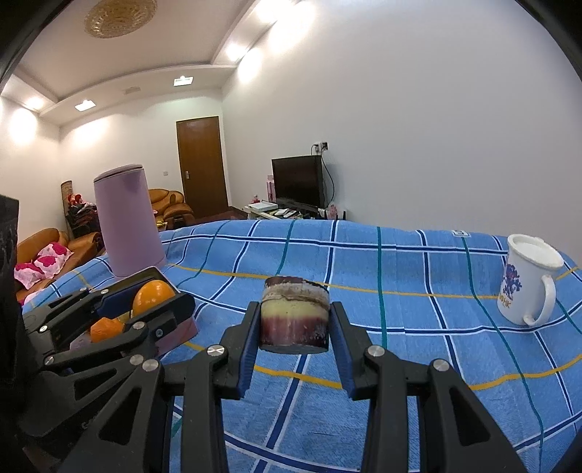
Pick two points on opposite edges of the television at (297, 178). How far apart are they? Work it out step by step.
Actual span ~ 43.9 cm
Opposite edges: (296, 156), (300, 204)
Apparent span = sqrt((300 - 296)**2 + (204 - 156)**2) = 48 px
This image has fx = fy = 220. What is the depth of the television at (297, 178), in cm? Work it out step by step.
Distance from the camera = focal length * actual span / apparent span = 220 * 43.9 / 48 = 201.2 cm
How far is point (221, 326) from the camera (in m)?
0.25
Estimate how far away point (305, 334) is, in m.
0.09
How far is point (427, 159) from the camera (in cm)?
104.0
